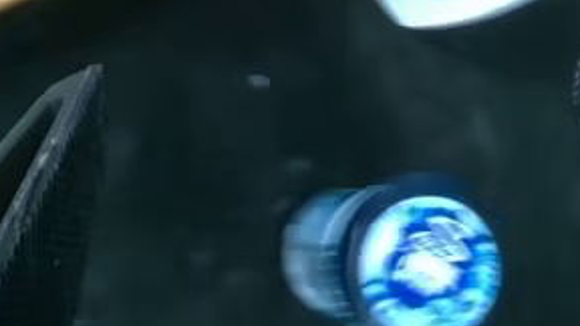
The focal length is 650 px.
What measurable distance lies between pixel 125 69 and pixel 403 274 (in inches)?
5.18

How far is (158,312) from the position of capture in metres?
0.241

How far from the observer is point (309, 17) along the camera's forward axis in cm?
26.5

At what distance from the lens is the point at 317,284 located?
0.761 feet

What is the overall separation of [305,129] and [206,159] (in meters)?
0.041

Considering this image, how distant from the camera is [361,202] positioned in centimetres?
19.5

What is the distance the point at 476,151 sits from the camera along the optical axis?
0.278 meters

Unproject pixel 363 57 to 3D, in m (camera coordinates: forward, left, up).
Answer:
(0.269, -0.031, 0.044)

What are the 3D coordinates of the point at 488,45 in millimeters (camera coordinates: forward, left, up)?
(284, -88, 52)

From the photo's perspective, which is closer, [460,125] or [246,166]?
[246,166]

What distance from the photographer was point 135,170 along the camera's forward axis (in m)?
0.244

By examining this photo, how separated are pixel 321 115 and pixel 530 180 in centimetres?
9.7

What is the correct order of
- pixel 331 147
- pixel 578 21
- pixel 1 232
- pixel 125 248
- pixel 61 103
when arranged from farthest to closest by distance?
pixel 578 21 > pixel 331 147 > pixel 125 248 > pixel 61 103 > pixel 1 232

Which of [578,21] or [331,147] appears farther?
[578,21]

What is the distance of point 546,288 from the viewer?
0.918 ft

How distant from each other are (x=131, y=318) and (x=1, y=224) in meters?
0.161

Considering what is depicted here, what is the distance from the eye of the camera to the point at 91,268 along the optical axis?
0.236 meters

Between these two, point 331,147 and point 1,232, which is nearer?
point 1,232

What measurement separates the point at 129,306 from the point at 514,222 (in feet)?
0.525

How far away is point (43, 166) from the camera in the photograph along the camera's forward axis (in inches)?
3.60

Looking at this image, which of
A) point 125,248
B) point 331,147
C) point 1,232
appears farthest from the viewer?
point 331,147

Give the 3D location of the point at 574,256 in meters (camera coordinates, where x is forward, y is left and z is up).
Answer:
(0.285, -0.123, -0.040)
